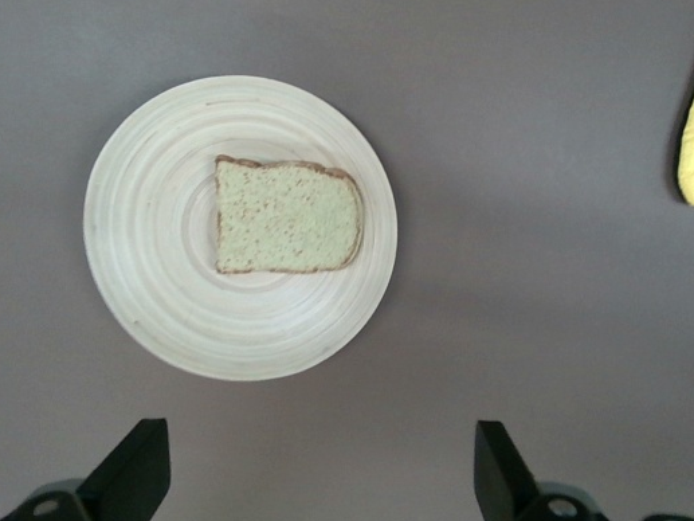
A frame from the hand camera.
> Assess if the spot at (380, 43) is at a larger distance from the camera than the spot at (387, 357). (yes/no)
no
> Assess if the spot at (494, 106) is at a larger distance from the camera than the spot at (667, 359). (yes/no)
no
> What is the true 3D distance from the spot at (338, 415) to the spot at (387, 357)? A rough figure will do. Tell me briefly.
Approximately 4 inches.
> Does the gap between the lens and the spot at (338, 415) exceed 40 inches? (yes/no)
no
